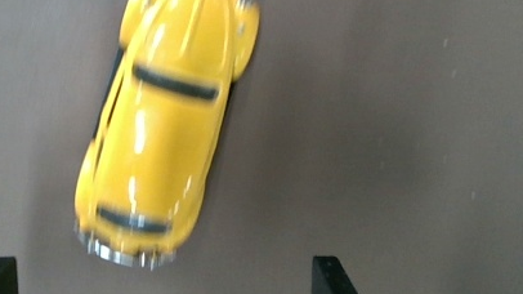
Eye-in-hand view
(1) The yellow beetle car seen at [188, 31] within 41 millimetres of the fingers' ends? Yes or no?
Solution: No
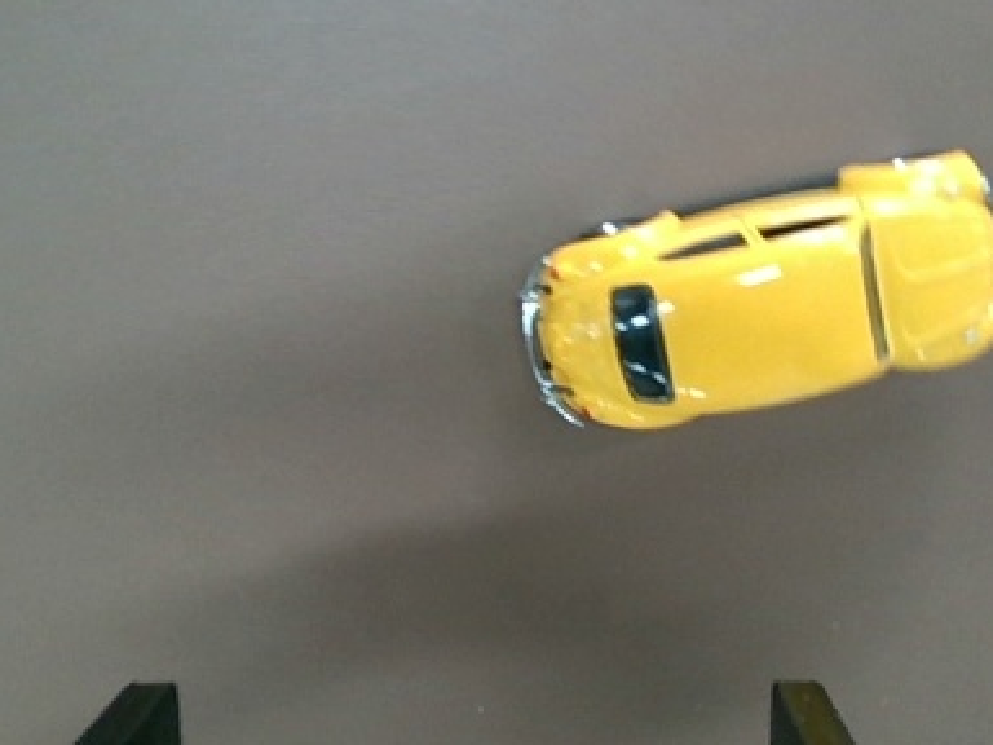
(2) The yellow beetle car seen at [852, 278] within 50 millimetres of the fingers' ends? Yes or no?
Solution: No
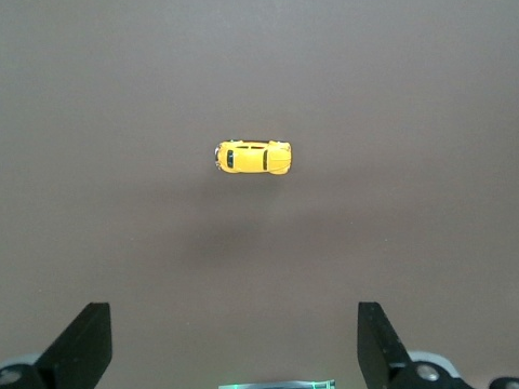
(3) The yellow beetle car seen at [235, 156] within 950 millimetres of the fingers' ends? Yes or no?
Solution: Yes
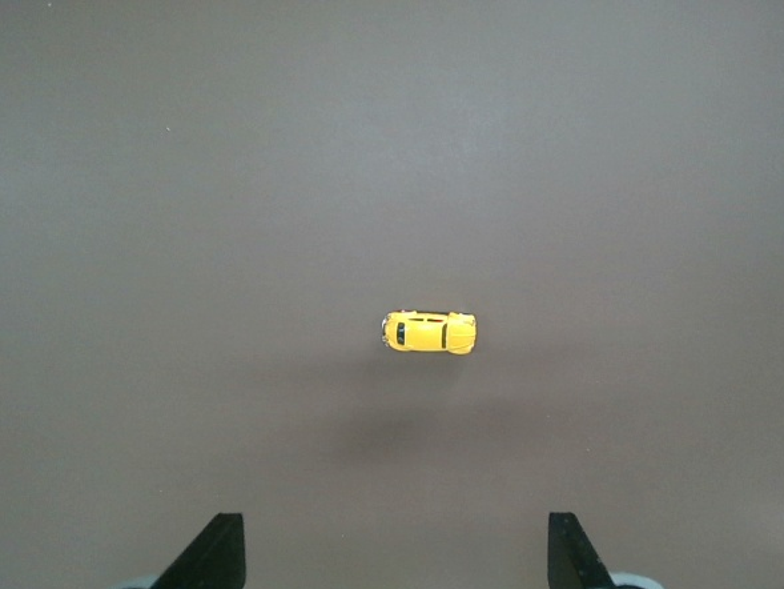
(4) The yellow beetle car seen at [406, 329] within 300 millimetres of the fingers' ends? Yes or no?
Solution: No
